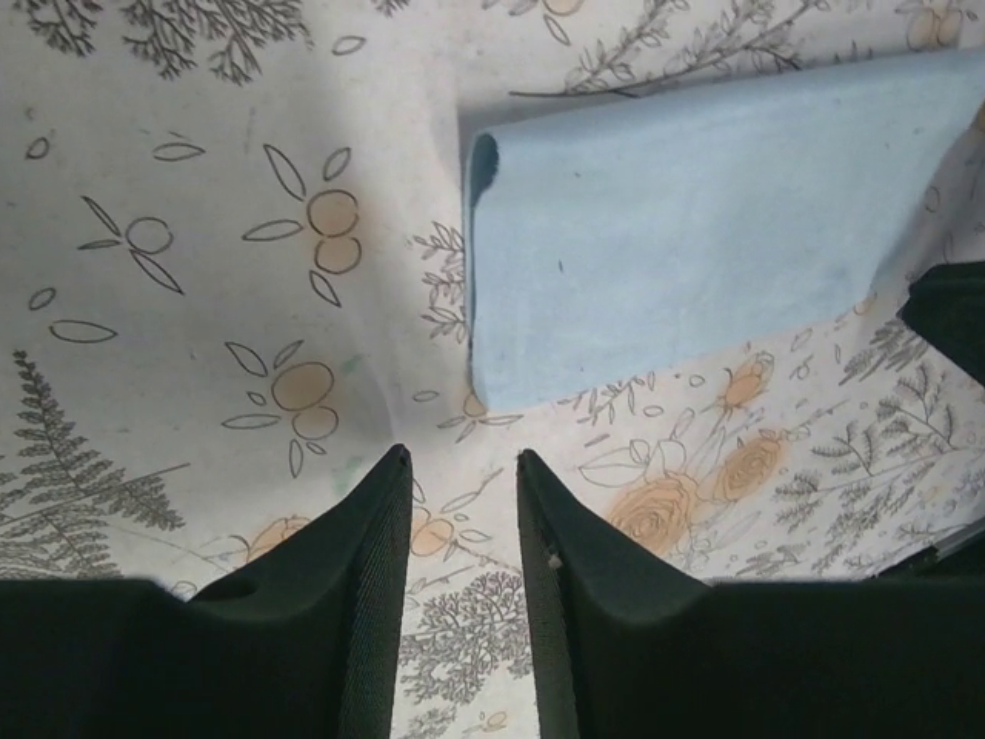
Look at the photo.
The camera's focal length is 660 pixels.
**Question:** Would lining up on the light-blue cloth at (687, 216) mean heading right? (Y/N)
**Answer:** Y

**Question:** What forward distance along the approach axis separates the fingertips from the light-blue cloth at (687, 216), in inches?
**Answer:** It's 2 in.

